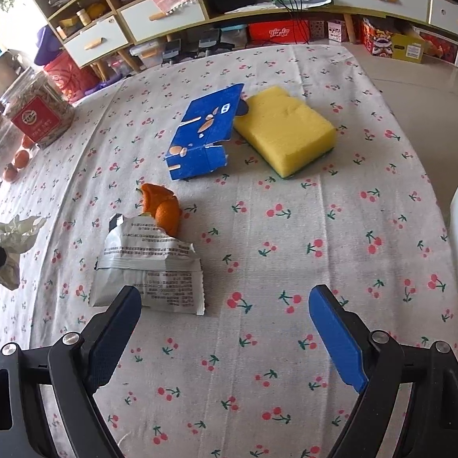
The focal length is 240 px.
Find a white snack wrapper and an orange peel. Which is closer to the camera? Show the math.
White snack wrapper: pixel (149, 273), depth ≈ 16.5 cm
Orange peel: pixel (163, 207), depth ≈ 19.7 cm
Depths: 16.5 < 19.7
Answer: white snack wrapper
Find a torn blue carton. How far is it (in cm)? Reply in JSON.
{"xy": [205, 138], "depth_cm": 20.2}
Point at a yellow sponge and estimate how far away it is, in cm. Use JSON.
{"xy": [288, 130], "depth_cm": 18.2}
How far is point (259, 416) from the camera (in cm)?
12.4
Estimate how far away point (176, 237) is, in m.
0.203
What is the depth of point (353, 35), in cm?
75.6
